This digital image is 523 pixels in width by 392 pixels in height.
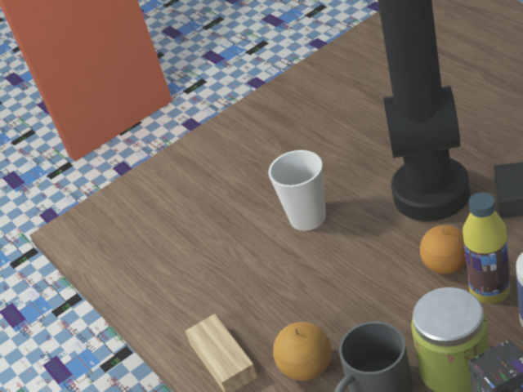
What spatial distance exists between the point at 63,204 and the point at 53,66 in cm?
36.1

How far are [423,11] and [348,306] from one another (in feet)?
1.302

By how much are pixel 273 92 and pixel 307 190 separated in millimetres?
375

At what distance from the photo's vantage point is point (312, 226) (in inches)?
56.03

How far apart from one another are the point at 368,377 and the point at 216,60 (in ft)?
6.323

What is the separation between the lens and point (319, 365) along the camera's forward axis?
119.5 centimetres

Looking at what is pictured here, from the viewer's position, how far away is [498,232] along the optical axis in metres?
1.183

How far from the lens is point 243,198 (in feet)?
4.958

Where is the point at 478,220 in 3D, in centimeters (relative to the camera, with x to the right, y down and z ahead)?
(26.0, 2.9, 117.6)

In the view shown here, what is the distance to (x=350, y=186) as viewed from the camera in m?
1.477

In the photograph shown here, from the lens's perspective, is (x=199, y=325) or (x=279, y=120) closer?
(x=199, y=325)

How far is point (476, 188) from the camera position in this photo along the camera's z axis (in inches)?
55.77

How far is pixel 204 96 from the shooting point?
2.812m

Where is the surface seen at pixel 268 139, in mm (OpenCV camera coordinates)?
(11, -93, 1605)

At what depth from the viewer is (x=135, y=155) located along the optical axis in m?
2.679

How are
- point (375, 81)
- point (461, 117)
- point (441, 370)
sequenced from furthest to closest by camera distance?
point (375, 81)
point (461, 117)
point (441, 370)

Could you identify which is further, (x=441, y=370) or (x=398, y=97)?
(x=398, y=97)
